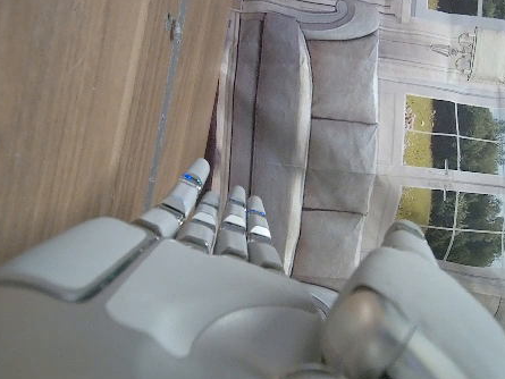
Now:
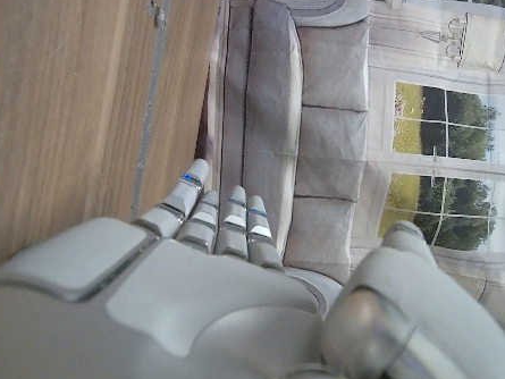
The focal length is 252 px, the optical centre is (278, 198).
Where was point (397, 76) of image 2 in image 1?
[407, 89]
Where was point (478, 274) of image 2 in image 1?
[492, 291]
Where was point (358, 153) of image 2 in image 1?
[367, 166]
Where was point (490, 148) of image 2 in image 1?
[503, 161]
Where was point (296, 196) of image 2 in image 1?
[305, 209]
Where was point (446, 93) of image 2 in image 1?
[457, 106]
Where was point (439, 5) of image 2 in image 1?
[449, 19]
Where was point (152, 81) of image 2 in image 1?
[166, 94]
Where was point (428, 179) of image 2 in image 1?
[440, 193]
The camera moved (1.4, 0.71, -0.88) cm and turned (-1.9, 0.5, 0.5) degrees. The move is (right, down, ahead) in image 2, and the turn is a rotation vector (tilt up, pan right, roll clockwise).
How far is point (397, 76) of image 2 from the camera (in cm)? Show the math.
Same point in image 1: (407, 89)
Lens distortion: small, but non-square pixels can throw off triangulation
Depth ≈ 57.0 cm
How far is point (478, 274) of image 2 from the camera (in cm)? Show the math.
Same point in image 1: (492, 291)
Lens distortion: small, but non-square pixels can throw off triangulation
Depth ≈ 59.8 cm
